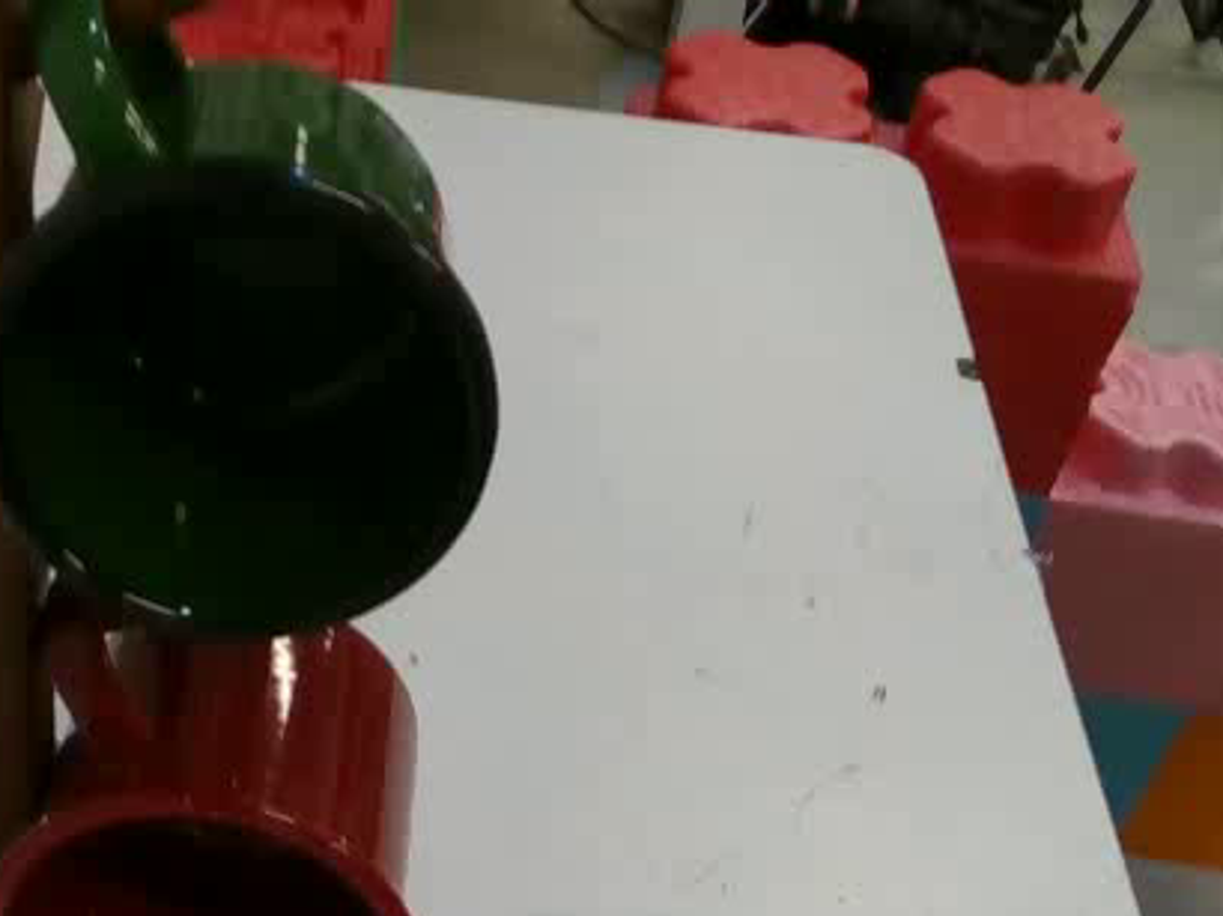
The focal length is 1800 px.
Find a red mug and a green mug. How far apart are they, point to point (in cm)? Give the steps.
Red mug: pixel (210, 866), depth ≈ 47.8 cm
Green mug: pixel (237, 395), depth ≈ 38.1 cm
Offset in the image plane ≈ 10.9 cm
Depth offset = 47.8 - 38.1 = 9.7 cm
Total distance = √(offset in the image plane² + depth offset²) = √(10.9² + 9.7²) = 14.6 cm
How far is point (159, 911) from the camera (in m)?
0.462
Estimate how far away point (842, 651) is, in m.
0.633
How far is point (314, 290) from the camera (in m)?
0.367
